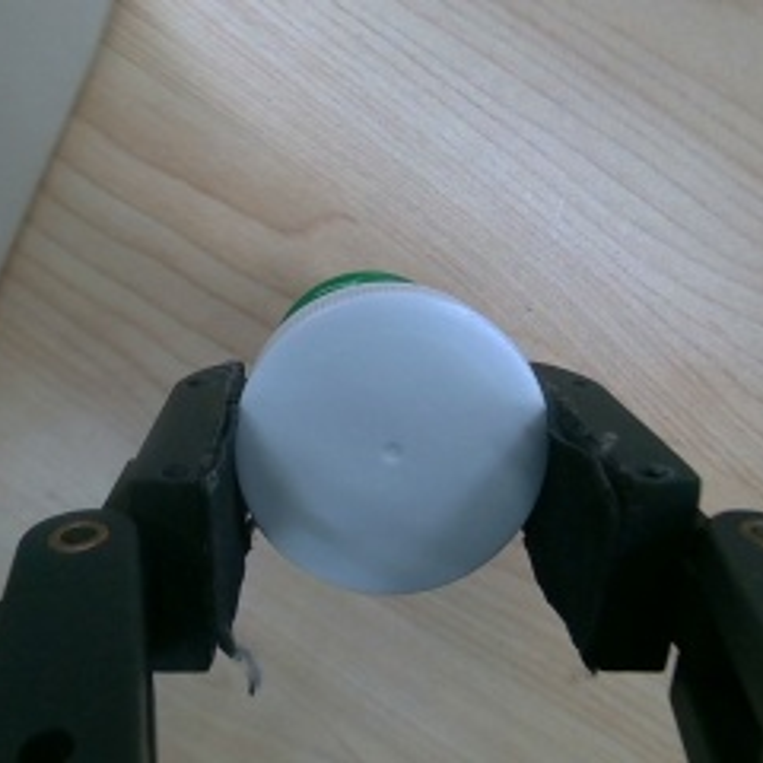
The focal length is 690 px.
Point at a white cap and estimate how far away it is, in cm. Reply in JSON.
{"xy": [389, 456], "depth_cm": 8.6}
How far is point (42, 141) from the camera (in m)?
0.162
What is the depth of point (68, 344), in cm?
18.6
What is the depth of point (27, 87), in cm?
14.2
